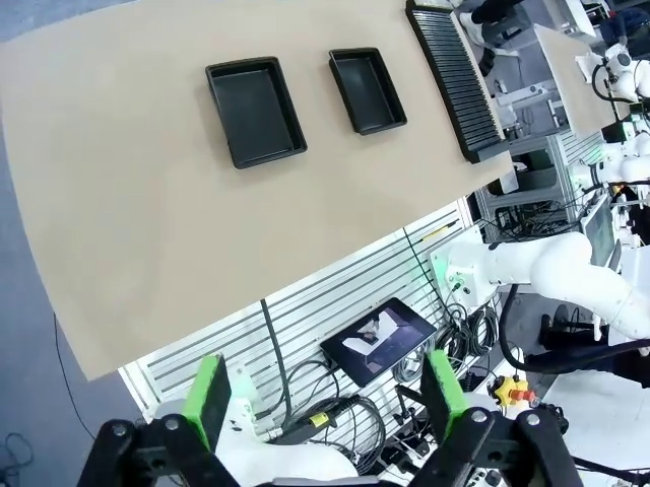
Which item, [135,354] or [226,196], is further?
[226,196]

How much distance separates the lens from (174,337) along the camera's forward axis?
53.4 centimetres

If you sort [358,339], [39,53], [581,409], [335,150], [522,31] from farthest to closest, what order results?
[522,31]
[581,409]
[358,339]
[335,150]
[39,53]

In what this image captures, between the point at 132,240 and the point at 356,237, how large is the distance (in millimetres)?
412

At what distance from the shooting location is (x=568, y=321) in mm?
2824

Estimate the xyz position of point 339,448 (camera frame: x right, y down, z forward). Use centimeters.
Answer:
(3.4, 50.4, 82.5)

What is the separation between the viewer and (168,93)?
53.5cm

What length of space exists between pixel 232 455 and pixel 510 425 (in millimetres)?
456

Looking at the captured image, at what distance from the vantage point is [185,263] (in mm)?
548

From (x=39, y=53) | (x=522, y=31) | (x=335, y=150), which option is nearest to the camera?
(x=39, y=53)

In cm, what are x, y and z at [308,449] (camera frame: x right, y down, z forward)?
(-2.1, 24.2, 39.4)

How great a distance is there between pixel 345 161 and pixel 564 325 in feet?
10.27

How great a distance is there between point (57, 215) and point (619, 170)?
6.741 feet

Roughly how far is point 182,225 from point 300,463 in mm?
388

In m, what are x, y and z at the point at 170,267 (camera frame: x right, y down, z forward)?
(-0.243, 0.030, 0.536)

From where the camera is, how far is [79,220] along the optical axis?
46.4 cm

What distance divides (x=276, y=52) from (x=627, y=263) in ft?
7.18

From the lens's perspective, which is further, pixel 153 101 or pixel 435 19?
pixel 435 19

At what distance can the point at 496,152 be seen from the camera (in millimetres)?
892

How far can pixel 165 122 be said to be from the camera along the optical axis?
53.3 cm

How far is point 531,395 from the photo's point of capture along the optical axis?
3.533 feet

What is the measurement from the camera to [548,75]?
3119 mm

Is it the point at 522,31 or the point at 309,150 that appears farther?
the point at 522,31
